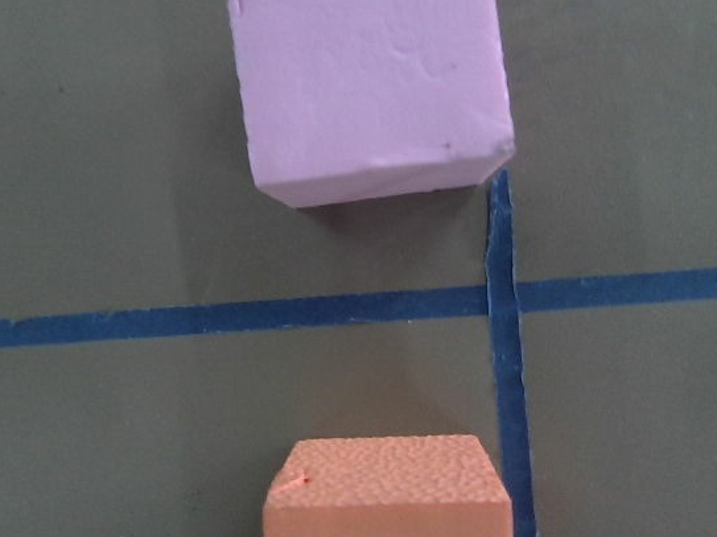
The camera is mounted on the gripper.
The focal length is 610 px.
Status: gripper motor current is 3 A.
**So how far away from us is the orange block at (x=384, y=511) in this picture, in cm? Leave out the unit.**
13.9

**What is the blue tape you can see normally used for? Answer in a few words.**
Masking or marking out surfaces

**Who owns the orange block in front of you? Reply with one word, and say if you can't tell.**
Unknown

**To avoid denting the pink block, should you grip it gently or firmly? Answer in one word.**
Gently

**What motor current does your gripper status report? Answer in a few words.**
3 A

